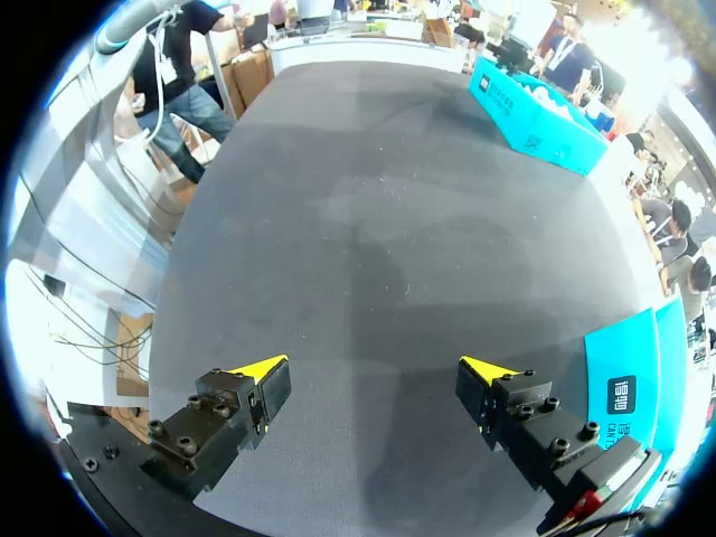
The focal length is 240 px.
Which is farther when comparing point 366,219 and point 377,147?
point 377,147

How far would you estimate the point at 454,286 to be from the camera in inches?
10.69

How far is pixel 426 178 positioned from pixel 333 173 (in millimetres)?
145

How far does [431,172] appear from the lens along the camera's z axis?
1.143ft

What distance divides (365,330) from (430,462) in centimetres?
17.0

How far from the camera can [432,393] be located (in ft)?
0.730

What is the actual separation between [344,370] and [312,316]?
6.9cm

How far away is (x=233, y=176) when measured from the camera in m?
0.331

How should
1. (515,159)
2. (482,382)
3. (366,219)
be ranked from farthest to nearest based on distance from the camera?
(515,159) → (366,219) → (482,382)

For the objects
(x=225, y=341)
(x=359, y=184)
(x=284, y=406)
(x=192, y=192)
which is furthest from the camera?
(x=192, y=192)

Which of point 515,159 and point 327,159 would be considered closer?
point 327,159

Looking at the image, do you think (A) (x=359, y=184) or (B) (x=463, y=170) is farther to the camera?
(B) (x=463, y=170)

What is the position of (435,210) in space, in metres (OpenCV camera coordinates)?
(0.087, -0.091, 0.316)

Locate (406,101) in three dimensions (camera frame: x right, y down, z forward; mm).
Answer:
(80, -427, 458)

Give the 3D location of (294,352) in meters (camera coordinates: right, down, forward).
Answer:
(-0.085, 0.083, 0.232)

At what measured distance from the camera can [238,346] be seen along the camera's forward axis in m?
0.229

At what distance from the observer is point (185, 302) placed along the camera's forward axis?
0.792ft

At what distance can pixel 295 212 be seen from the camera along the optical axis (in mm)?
303

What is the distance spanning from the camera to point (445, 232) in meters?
0.302

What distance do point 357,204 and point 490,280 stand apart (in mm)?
205

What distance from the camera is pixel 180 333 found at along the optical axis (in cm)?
22.5

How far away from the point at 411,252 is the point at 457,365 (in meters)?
0.145

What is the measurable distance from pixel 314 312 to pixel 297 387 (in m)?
0.085
